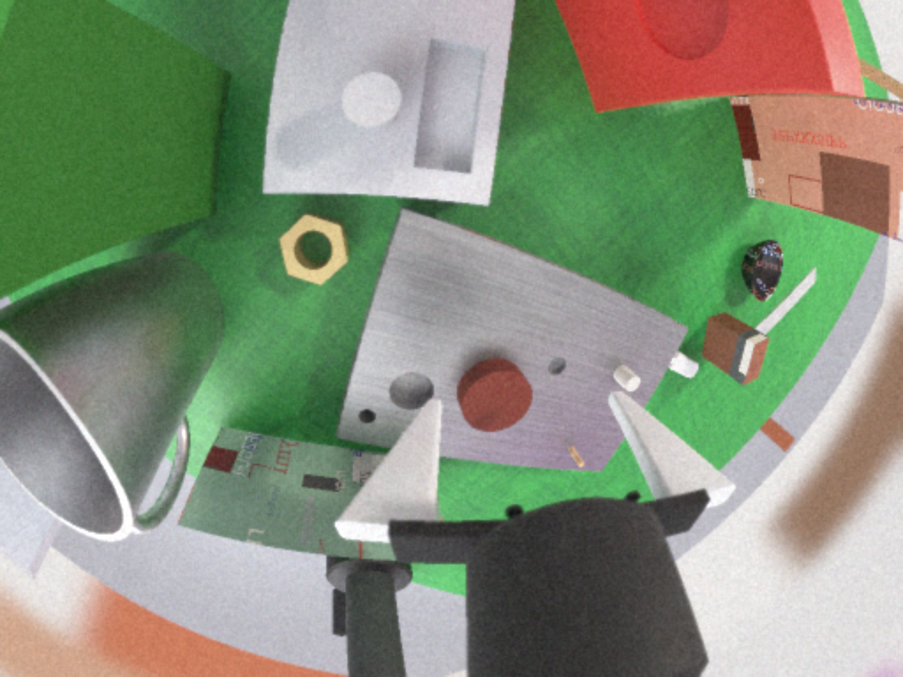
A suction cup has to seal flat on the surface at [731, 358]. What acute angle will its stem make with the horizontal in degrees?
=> Around 0°
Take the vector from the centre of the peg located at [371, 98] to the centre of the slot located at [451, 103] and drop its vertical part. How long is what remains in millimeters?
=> Around 32 mm
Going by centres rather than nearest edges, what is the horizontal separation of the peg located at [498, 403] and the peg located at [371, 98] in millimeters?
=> Around 159 mm
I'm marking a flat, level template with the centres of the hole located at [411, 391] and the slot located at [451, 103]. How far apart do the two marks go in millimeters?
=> Around 148 mm
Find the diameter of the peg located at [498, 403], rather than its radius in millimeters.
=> Around 42 mm
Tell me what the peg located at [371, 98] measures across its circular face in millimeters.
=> Around 21 mm
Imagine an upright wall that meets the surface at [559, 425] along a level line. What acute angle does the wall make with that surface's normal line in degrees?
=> Around 0°
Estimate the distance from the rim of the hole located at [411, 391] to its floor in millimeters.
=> Around 11 mm
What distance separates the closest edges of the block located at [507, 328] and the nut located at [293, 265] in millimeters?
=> Around 18 mm
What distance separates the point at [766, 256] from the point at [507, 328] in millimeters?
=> Around 281 mm
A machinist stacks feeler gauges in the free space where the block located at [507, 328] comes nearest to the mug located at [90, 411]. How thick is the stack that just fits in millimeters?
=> Around 81 mm
